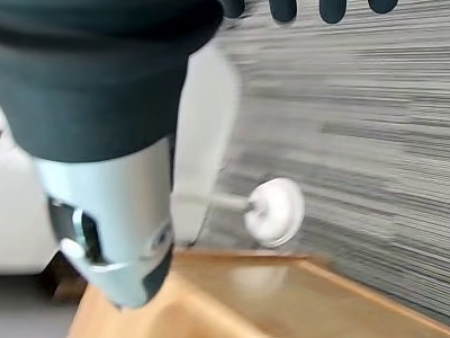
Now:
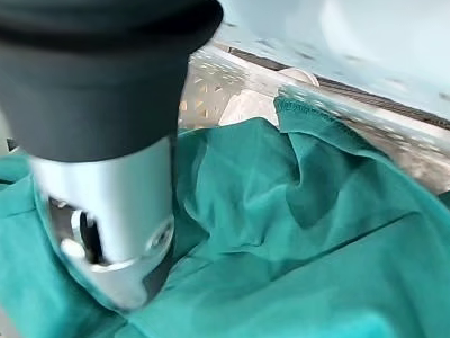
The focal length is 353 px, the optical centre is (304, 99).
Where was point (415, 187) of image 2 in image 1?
out of view
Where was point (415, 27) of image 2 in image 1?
out of view
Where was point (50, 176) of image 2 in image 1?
on the gripper
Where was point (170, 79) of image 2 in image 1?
on the gripper
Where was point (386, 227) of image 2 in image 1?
out of view
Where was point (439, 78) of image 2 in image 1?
out of view
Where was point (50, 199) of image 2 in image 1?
on the gripper
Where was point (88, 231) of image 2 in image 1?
on the gripper
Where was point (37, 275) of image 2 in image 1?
out of view
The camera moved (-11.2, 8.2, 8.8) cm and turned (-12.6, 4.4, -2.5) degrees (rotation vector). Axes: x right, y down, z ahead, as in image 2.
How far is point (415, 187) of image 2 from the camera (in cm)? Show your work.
In image 1: out of view, so can't triangulate
Estimated depth ≈ 12.1 cm
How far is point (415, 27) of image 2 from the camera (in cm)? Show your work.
In image 1: out of view, so can't triangulate
Estimated depth ≈ 5.7 cm
